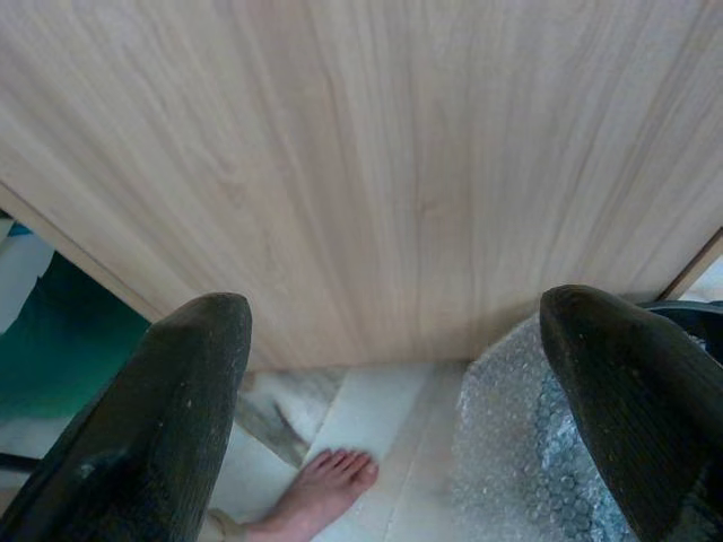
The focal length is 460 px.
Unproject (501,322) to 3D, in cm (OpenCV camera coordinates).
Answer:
(16.8, 6.8, 56.5)

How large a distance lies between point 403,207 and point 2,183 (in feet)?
0.93

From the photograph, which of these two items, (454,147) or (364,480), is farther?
(364,480)

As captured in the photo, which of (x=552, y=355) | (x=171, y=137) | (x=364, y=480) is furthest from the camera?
(x=364, y=480)

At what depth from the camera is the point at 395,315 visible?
541 mm

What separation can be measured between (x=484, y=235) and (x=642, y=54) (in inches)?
7.04

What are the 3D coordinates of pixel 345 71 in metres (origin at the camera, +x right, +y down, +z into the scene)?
(-0.011, -0.106, 0.249)

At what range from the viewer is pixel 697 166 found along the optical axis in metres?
0.33

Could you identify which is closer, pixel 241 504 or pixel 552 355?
pixel 552 355

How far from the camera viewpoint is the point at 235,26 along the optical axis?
22.4 cm

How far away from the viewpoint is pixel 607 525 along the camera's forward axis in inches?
13.14

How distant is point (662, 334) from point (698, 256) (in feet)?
1.42

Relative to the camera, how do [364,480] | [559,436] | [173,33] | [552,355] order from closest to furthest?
[552,355], [173,33], [559,436], [364,480]

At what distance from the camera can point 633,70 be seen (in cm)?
25.5

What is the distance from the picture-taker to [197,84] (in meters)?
0.25

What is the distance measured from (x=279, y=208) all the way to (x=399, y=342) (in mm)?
343

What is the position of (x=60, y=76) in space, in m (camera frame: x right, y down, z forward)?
(-0.163, -0.102, 0.244)

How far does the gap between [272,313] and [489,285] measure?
24.3 cm

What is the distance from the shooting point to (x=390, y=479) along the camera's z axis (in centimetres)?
63.6

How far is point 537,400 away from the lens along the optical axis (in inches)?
15.58

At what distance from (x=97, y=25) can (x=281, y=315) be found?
0.36 meters

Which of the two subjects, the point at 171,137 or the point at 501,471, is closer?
the point at 171,137

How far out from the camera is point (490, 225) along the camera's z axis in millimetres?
382
